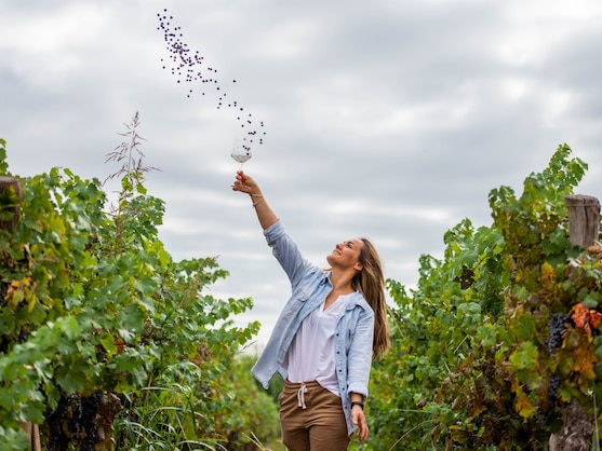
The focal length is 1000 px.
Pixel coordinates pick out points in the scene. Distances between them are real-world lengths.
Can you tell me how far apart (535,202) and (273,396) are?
48.1 ft

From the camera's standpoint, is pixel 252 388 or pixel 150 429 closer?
pixel 150 429

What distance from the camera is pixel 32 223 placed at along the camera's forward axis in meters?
4.33

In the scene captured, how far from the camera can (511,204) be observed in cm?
494

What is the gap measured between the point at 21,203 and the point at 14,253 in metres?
0.23

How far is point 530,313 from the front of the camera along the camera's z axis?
4752mm

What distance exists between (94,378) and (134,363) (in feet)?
0.71

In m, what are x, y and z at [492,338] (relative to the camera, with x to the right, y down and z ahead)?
(0.99, 0.58, 5.15)

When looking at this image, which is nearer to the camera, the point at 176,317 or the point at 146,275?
the point at 146,275

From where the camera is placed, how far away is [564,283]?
4.52 meters

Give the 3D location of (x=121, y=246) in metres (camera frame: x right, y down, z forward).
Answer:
(-1.05, 0.12, 5.87)

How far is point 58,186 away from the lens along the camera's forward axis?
4.69 meters

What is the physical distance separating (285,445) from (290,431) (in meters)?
0.13

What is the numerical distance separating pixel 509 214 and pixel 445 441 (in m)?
2.25

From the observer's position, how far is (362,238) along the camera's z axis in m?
5.93

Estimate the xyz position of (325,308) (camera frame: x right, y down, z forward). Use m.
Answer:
(0.14, 0.47, 5.71)

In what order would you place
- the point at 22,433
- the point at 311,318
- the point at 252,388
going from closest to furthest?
the point at 22,433
the point at 311,318
the point at 252,388

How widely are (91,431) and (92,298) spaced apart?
3.20ft

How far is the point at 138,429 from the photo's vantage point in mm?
6158

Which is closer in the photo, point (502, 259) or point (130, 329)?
point (130, 329)

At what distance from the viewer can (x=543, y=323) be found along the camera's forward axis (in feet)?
15.4

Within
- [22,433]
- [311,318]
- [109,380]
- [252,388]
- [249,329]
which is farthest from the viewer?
[252,388]

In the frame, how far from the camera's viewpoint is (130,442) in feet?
19.6
